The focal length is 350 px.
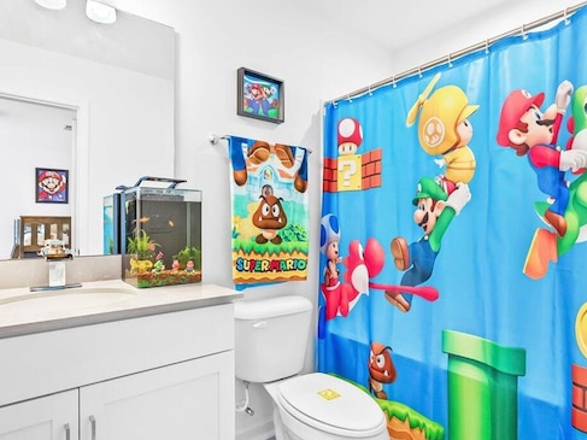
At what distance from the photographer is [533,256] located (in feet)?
4.44

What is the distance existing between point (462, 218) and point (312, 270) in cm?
89

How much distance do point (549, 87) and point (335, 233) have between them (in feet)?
3.68

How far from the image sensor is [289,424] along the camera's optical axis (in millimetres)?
1393

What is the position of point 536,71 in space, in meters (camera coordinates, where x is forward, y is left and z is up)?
(1.38, -0.88, 0.54)

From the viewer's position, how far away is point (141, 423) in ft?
3.15

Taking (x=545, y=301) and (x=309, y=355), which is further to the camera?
(x=309, y=355)

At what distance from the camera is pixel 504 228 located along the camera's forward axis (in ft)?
4.68

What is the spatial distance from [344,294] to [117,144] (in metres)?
1.39

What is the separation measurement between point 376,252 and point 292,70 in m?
1.15

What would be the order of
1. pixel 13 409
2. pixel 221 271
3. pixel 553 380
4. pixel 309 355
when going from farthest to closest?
1. pixel 309 355
2. pixel 221 271
3. pixel 553 380
4. pixel 13 409

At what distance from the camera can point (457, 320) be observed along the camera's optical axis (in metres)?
1.55

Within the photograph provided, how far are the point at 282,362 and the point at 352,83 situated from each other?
1.80 m

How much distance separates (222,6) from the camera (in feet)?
5.84

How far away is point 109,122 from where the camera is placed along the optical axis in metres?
1.43

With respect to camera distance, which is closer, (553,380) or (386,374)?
(553,380)

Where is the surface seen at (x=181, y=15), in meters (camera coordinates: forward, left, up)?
(1.64, 0.54, 0.97)

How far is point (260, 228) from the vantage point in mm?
1800

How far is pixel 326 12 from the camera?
2.19 metres

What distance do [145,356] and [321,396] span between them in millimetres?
832

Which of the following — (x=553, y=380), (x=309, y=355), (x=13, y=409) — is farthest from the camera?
(x=309, y=355)

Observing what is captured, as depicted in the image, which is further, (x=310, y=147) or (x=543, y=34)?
(x=310, y=147)

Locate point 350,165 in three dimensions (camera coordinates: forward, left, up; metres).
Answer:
(2.01, -0.31, 0.30)
